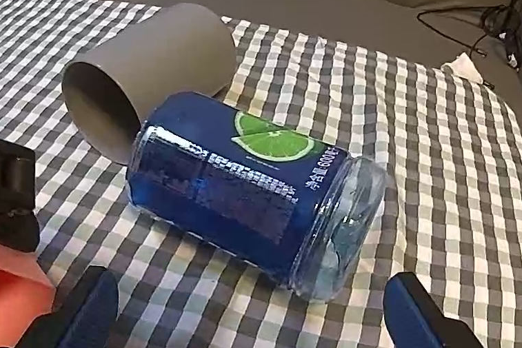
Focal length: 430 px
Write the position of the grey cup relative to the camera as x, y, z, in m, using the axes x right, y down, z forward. [-0.042, -0.067, 0.243]
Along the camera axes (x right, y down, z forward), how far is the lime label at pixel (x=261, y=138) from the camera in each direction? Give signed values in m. [0.004, -0.010, 0.187]
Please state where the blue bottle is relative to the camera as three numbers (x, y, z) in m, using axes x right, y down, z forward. [0.013, 0.015, 0.167]
